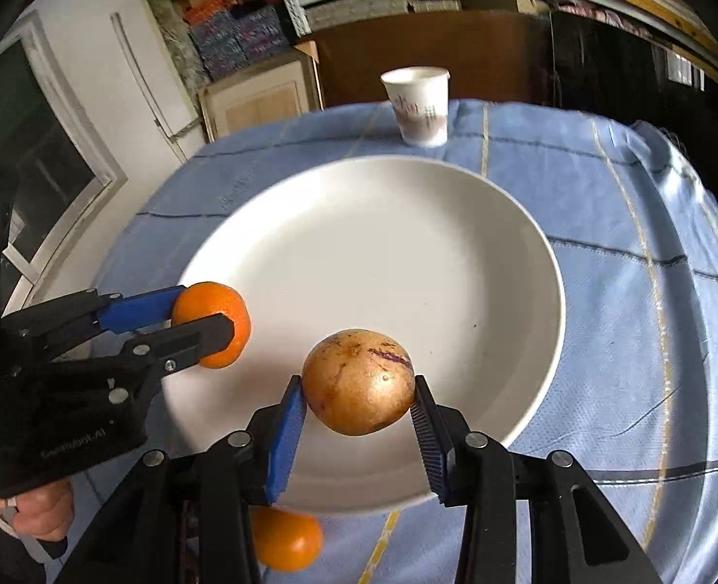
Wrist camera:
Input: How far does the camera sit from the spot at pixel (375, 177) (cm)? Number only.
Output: 23.9
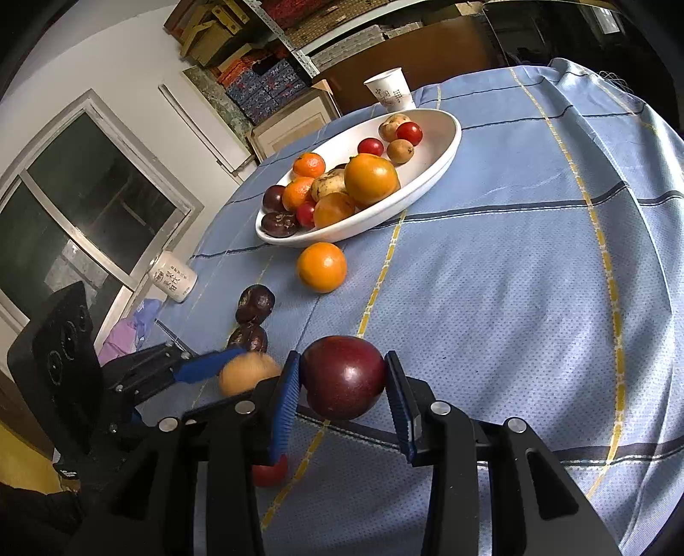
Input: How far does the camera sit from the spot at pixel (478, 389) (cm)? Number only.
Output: 11.1
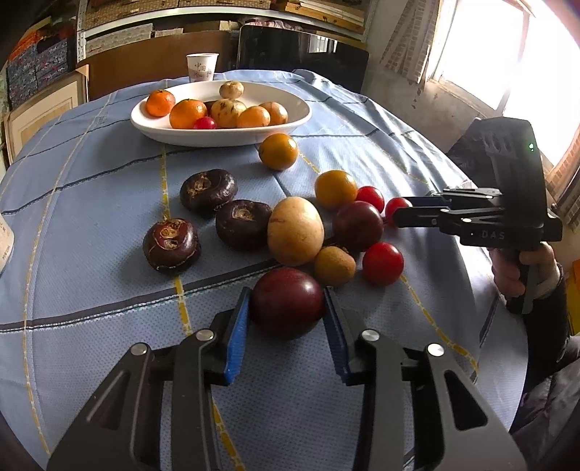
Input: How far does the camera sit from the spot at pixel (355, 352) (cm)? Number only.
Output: 7.0
